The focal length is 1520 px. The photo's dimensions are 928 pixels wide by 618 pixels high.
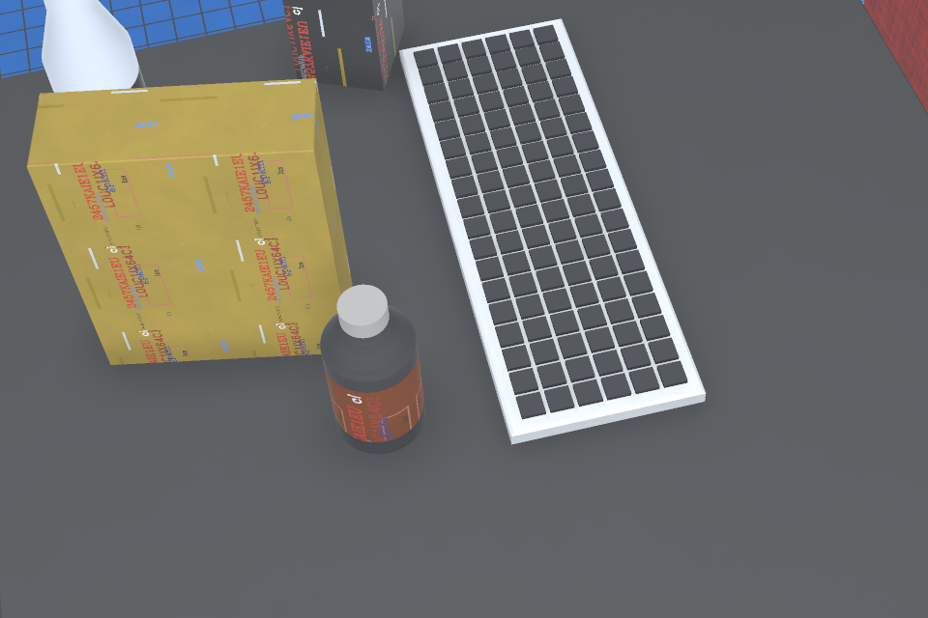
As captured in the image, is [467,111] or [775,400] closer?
[775,400]

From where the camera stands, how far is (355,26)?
111.9 centimetres

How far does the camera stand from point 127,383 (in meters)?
1.024

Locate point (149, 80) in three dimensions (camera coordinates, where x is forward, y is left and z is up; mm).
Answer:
(1188, 246, 179)

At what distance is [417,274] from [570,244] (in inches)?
4.31

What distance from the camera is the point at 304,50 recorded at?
115.1 cm

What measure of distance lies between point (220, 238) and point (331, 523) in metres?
0.192

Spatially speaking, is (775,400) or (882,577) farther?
(775,400)

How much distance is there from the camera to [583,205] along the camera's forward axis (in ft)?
3.526

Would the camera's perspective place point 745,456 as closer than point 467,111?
Yes

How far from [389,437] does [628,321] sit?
182 mm

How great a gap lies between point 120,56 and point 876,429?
1.803 feet

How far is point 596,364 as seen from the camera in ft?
3.270

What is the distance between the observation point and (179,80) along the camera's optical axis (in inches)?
46.72

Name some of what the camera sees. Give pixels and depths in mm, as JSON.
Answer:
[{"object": "bottle", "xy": [373, 372], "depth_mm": 912}]

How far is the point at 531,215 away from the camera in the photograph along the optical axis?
1.071m

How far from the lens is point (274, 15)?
212.3 cm

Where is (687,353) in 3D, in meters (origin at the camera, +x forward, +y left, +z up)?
(1.002, -0.147, -0.030)
